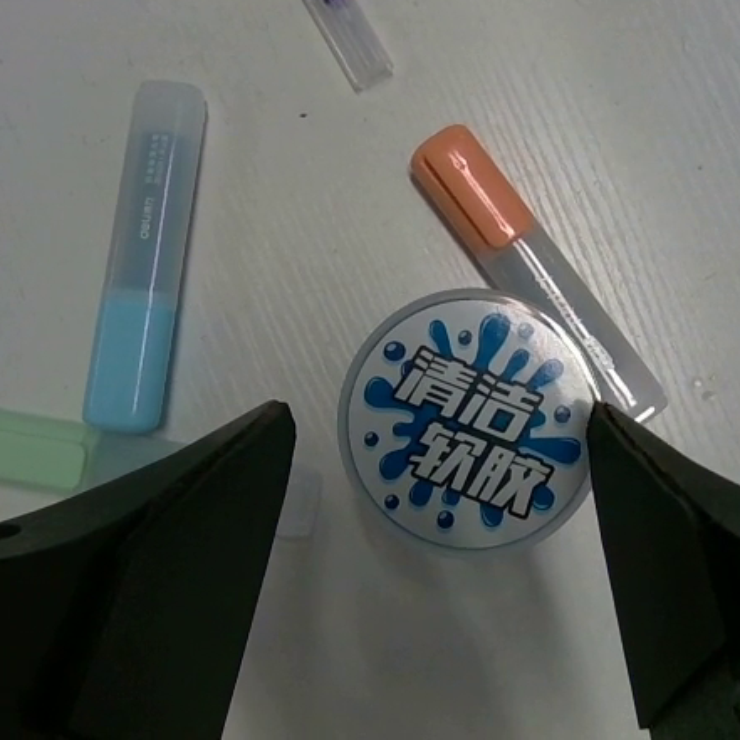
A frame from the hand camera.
**Question:** how far away is the blue highlighter near (143, 277) from the orange-capped highlighter near (453, 168)
(Unit: inches)
**Answer:** 4.2

**Question:** How long do you think the blue highlighter near (143, 277) is, in inches?
**Answer:** 4.7

